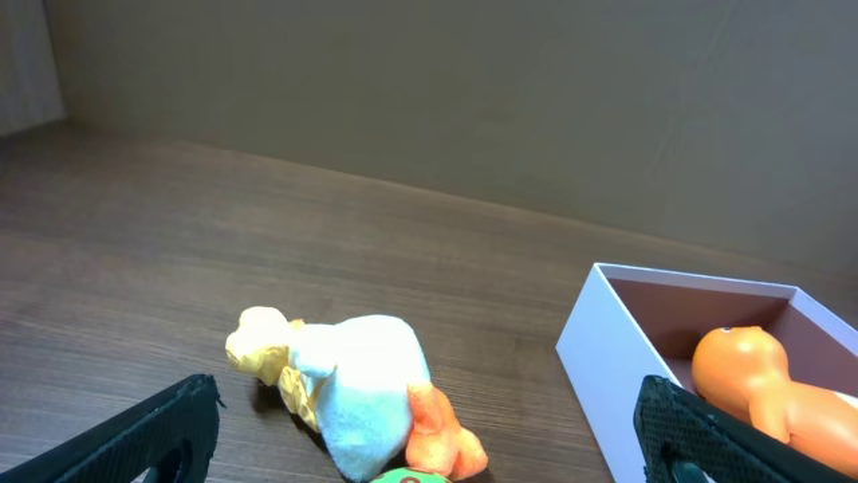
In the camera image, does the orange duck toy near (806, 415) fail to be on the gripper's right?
no
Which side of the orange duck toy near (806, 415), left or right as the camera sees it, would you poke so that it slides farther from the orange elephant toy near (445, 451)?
left
